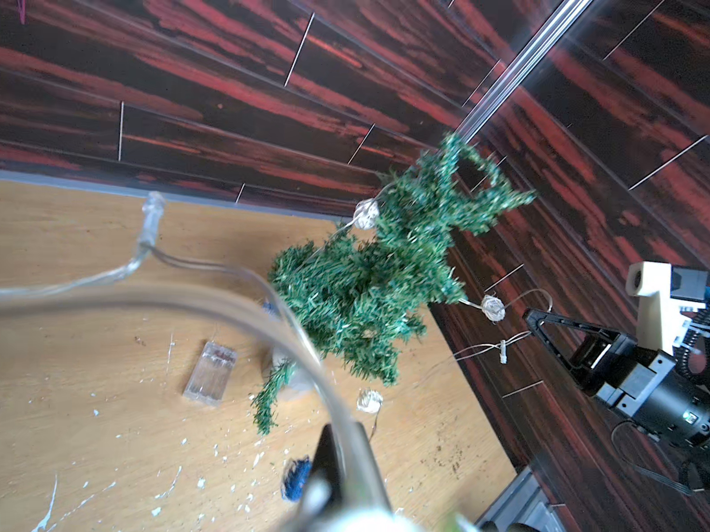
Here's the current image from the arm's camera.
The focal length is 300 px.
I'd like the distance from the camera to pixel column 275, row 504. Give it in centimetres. 40.3 centimetres
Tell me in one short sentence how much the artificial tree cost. I can't tell the tree's price from a photo.
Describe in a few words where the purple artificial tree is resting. The tree is green, on a wooden tabletop.
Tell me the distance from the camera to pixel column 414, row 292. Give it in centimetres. 31.8 centimetres
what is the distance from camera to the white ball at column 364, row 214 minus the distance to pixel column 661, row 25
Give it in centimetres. -25.4 centimetres
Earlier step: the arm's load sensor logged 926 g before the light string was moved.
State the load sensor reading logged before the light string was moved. 926 g
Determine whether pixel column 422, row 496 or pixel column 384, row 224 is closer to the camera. pixel column 384, row 224
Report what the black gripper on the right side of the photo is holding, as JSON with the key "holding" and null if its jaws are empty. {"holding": null}
